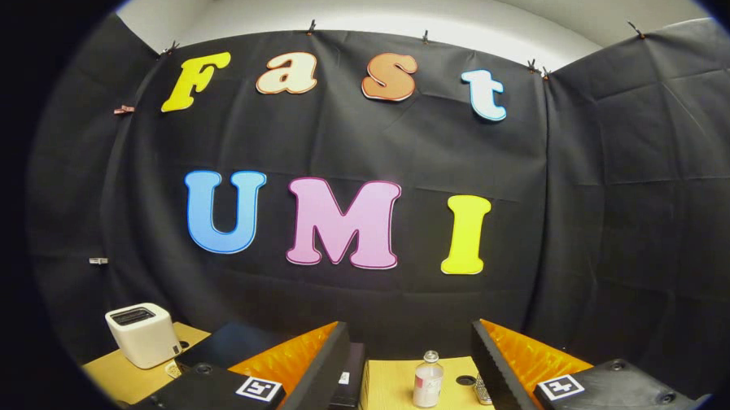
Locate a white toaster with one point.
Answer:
(142, 333)

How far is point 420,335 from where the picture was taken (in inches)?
31.69

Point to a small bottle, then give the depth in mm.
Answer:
[428,380], 407 mm

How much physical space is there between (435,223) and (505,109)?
0.603m

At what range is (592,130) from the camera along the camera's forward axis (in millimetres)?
680

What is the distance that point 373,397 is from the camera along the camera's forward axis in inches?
19.26

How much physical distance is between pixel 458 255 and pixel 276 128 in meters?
0.795

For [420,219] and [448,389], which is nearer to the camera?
[448,389]

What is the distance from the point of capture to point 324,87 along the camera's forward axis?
85.8cm

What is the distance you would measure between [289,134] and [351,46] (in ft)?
1.544

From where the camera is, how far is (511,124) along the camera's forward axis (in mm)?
889

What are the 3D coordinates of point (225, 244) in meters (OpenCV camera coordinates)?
(-0.484, 0.145, 0.814)

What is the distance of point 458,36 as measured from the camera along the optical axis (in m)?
0.927

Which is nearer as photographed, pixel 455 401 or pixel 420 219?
pixel 455 401

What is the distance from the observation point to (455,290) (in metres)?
0.828

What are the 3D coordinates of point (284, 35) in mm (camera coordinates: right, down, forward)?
(-387, -830, 884)

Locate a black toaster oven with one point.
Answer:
(343, 400)

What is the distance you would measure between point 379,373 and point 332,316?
0.266 m

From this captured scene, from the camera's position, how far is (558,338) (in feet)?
2.282

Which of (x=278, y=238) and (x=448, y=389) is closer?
(x=448, y=389)
